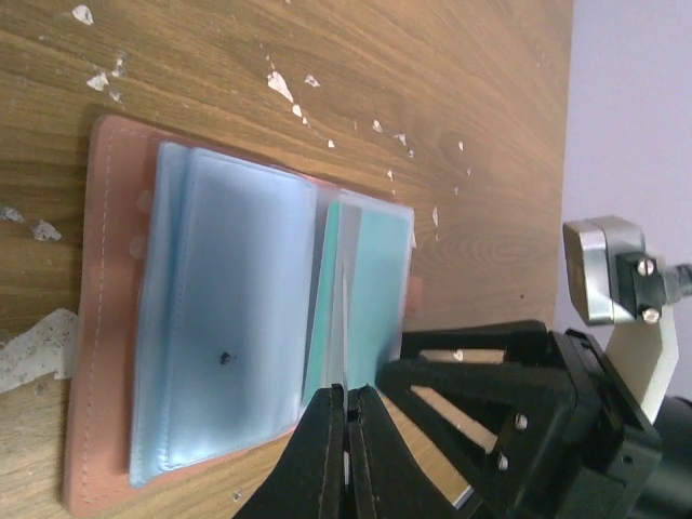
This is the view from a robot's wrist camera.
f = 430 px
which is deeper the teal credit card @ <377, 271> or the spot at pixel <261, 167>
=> teal credit card @ <377, 271>
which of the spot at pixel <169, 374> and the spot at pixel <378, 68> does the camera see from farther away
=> spot at pixel <378, 68>
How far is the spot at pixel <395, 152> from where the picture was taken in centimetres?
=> 22.7
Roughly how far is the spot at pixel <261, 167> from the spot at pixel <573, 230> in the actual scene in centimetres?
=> 13.4
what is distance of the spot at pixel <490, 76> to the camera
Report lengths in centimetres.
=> 33.1
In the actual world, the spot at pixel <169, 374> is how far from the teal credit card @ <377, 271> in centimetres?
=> 10.3
